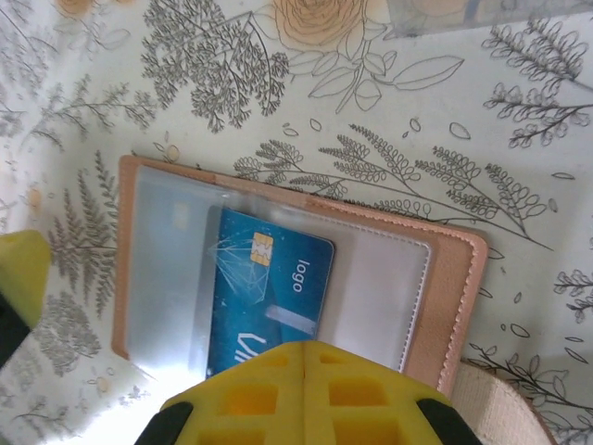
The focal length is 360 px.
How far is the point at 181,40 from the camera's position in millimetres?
156

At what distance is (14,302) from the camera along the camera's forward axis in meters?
0.14

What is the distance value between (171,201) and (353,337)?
0.10 m

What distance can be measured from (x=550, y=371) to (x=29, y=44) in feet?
0.97

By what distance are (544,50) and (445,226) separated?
0.05m

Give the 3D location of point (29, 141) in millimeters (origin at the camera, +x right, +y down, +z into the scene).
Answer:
(-168, -50, 222)

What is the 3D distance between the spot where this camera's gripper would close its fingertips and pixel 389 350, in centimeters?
4.3

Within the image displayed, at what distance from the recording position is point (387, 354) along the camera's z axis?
123mm

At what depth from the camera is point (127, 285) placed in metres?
0.19

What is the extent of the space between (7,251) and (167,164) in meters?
0.07

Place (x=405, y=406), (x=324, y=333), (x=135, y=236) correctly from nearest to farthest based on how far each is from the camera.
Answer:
(x=405, y=406), (x=324, y=333), (x=135, y=236)

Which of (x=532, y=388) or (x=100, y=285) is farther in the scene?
(x=100, y=285)

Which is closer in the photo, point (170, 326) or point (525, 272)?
point (525, 272)

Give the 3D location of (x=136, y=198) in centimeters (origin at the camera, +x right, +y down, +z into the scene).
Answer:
(-8.0, -1.2, 17.8)

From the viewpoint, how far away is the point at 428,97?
4.33 inches

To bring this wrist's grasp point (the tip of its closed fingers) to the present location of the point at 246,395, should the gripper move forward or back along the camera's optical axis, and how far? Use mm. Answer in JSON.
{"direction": "back", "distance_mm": 22}

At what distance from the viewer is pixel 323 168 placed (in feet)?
0.42

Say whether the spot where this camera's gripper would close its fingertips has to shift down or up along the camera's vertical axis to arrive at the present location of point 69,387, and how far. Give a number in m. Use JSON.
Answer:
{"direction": "down", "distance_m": 0.068}

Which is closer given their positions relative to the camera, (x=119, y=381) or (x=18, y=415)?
(x=119, y=381)

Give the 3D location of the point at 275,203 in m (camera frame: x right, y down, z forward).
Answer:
(-0.009, -0.007, 0.139)

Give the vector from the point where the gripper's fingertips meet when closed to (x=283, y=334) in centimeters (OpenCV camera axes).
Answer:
(-0.7, 0.7, 4.3)

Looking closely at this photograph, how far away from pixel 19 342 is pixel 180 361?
0.06m

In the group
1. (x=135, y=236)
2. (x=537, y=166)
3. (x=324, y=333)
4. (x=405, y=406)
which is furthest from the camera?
(x=135, y=236)

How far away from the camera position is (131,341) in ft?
0.62

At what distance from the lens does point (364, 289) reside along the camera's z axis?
0.12m

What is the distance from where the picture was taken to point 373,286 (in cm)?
12.4
